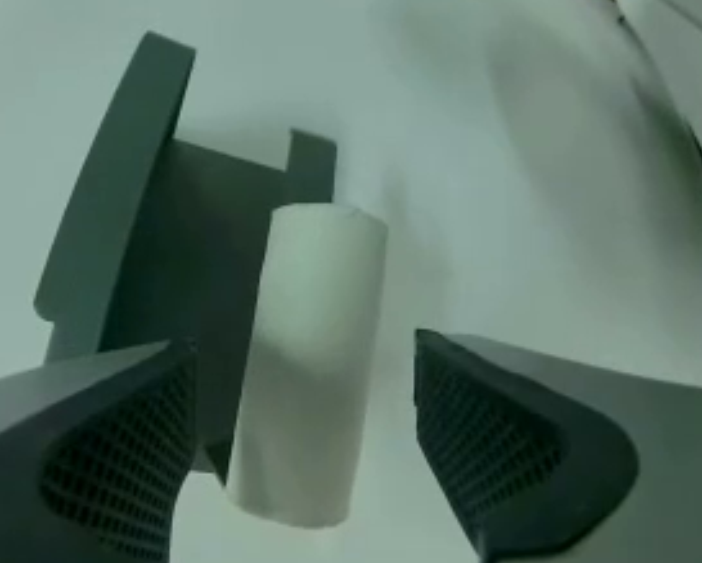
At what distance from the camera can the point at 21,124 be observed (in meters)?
0.160

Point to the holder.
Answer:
(132, 222)

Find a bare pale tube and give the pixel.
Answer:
(322, 289)

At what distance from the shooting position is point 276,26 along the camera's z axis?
0.253m

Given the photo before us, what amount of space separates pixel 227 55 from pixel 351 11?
0.465 ft

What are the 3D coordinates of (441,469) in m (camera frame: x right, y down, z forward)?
(0.022, 0.045, 0.096)

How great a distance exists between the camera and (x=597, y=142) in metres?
0.473

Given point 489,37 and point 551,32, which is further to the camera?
point 551,32

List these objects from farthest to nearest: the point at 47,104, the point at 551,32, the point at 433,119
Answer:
the point at 551,32, the point at 433,119, the point at 47,104

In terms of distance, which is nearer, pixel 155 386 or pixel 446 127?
pixel 155 386

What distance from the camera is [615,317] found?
41.7cm

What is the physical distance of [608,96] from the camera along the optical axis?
535mm

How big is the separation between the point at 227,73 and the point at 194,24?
4.8 centimetres

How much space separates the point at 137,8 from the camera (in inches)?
7.75

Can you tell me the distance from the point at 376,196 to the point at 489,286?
0.398 feet

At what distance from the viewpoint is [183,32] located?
0.700ft

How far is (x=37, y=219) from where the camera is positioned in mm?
166

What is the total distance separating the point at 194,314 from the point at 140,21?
20.0 centimetres

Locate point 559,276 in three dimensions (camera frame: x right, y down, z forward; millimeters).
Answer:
(200, 4, 371)
